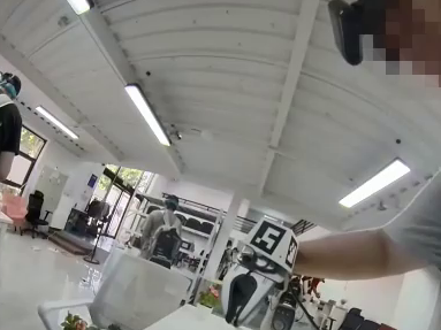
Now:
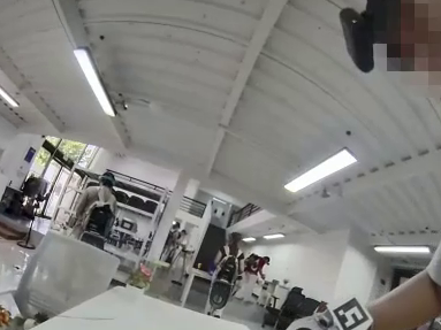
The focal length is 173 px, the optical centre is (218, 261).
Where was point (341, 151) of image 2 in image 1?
[393, 161]
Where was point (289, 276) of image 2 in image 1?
[347, 296]
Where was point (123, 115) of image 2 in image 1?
[178, 144]
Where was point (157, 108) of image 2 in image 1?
[208, 136]
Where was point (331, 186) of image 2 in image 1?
[387, 198]
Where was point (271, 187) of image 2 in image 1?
[324, 203]
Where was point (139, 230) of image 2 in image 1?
[196, 249]
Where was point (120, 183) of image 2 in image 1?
[179, 206]
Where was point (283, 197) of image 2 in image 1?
[338, 212]
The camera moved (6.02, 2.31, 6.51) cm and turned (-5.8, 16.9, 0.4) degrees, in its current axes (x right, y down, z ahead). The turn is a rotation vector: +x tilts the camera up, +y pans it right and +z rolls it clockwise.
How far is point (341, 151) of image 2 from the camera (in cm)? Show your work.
In image 1: (393, 161)
Lens distortion: too large to triangulate
Depth ≈ 133.3 cm
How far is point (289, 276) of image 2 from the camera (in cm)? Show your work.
In image 1: (347, 296)
Lens distortion: too large to triangulate
Depth ≈ 467.5 cm
